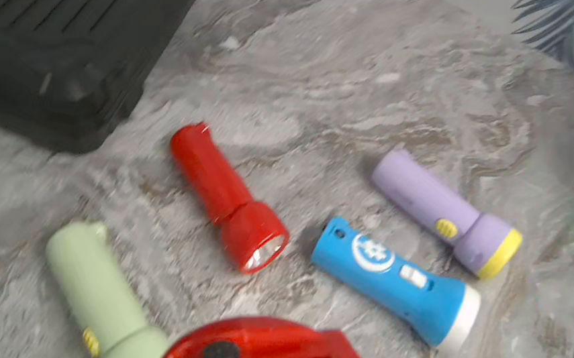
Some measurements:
Operator: How much distance separates the camera from the surface at 292,107?
Robot: 45 centimeters
Operator: How far from the surface at 139,278 is the surface at 407,33?
Robot: 42 centimeters
Operator: Estimate how far from the lens the surface at 139,278 is.
Robot: 32 centimeters
Operator: Depth comparison between the surface at 560,310 and the surface at 407,33: which is farther?
Robot: the surface at 407,33
Operator: How far does the camera sit from the surface at 527,120?
Robot: 52 centimeters
